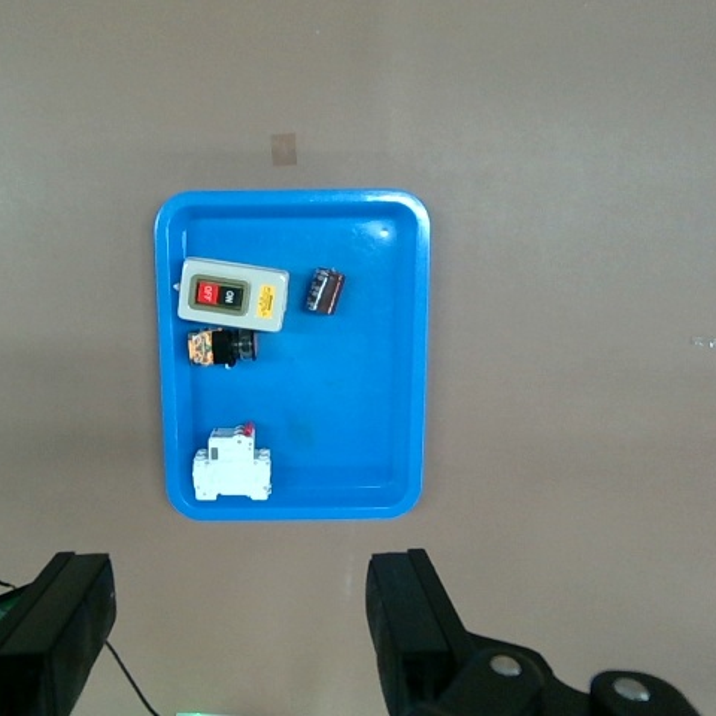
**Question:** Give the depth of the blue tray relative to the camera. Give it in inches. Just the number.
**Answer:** 24.0

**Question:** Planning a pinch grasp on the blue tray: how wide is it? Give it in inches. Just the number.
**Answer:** 10.3

